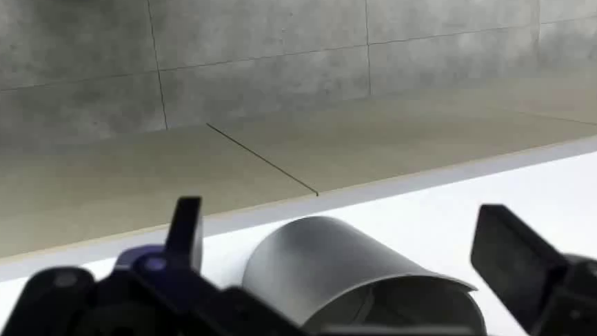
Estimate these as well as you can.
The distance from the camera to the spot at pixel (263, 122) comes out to 1105 millimeters.
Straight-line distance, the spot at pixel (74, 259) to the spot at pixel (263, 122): 701 millimeters.
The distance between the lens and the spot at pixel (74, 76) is 1179 millimeters.
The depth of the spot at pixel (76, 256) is 447 millimeters.
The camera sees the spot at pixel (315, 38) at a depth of 1403 millimeters.
